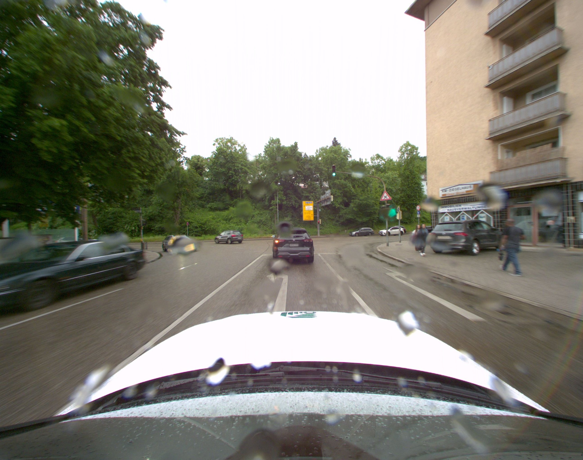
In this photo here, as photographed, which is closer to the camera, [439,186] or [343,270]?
[343,270]

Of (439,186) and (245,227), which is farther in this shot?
(245,227)

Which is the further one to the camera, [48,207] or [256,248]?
[256,248]

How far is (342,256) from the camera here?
39.6 ft

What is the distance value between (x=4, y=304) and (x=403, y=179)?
5652 cm

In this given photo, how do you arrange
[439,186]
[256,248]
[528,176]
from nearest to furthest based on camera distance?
[528,176] → [439,186] → [256,248]

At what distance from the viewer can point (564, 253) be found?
30.3 feet

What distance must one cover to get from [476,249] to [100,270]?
1445 centimetres

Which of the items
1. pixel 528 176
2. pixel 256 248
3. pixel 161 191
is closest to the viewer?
pixel 528 176

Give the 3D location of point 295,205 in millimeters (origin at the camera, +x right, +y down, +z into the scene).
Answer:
(-55, -4672, 45189)

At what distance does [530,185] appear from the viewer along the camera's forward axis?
34.7 feet

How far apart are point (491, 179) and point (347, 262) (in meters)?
9.82

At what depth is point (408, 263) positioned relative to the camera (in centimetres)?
919

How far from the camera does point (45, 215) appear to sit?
10.5 m

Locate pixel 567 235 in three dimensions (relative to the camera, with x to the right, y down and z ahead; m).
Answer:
(12.34, 0.28, 9.89)

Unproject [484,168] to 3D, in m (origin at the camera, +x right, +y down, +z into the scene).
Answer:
(11.04, -3.49, 12.73)

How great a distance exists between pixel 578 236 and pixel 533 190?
8.53ft

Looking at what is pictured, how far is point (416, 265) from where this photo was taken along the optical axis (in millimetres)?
8645

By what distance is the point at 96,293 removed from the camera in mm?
6028

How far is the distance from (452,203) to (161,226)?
43.0m

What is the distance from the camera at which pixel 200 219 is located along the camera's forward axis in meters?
40.4

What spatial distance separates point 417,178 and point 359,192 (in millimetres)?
15006

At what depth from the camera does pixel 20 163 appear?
10.3 meters
